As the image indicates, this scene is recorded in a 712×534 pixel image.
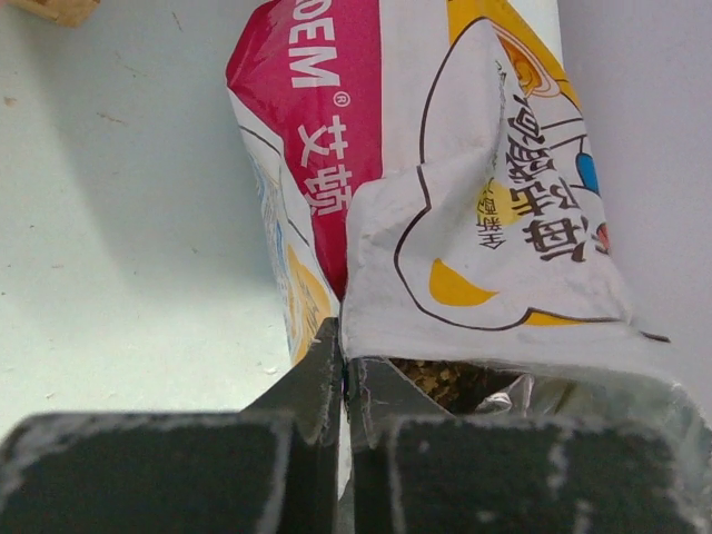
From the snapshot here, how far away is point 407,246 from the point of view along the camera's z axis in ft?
0.549

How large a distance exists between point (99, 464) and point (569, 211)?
192 millimetres

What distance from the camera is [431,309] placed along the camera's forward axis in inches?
6.05

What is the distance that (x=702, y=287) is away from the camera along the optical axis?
0.639 metres

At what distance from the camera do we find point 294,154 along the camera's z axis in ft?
0.669

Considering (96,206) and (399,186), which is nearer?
(399,186)

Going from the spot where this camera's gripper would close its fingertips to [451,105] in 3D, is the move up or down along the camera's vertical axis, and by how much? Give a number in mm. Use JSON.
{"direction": "up", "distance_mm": 89}

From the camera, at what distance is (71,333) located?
24.4 cm

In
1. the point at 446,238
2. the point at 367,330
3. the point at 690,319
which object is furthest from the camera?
the point at 690,319

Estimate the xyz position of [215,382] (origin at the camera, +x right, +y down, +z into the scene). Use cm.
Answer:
(-9.0, 7.3, 30.4)

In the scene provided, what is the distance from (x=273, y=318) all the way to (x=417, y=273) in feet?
0.613

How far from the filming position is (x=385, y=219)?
17.0 cm

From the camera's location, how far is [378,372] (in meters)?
0.097

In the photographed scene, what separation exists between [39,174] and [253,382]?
17.6cm

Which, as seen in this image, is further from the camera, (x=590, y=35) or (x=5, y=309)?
(x=590, y=35)

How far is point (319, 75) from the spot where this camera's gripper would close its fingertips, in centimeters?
12.5

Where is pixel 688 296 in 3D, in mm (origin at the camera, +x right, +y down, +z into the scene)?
(458, 41, 656)

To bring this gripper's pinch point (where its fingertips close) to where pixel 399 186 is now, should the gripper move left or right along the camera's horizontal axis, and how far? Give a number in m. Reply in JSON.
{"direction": "right", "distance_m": 0.019}

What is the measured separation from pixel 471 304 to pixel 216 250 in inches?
7.36

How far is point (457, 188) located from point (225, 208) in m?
0.166

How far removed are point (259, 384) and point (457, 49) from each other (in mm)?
239

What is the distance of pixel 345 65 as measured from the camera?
0.706 feet

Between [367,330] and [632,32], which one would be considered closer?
[367,330]

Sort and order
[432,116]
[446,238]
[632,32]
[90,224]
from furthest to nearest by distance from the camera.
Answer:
[632,32]
[90,224]
[432,116]
[446,238]

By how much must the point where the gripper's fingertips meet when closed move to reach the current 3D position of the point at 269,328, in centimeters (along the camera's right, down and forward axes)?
(-5.7, 2.3, 18.0)

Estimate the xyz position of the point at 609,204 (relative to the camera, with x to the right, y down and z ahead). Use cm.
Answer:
(35.6, -8.9, 67.1)

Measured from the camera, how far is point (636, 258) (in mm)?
682
